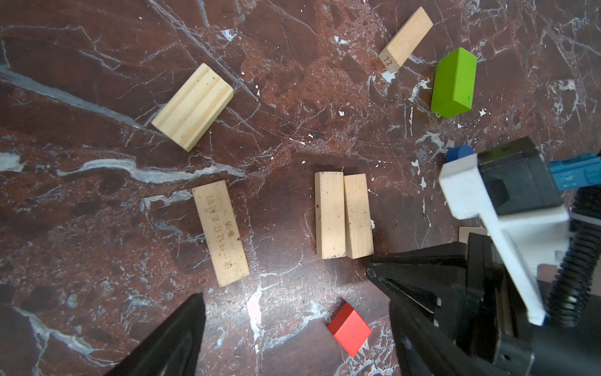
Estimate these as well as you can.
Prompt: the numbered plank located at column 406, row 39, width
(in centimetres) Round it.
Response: About 3 cm.

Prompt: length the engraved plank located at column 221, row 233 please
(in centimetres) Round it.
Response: About 8 cm.

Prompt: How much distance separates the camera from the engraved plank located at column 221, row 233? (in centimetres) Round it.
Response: Around 17 cm.

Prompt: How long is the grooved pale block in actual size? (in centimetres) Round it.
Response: 6 cm or so.

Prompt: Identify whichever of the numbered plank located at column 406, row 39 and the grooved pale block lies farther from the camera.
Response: The numbered plank, by depth.

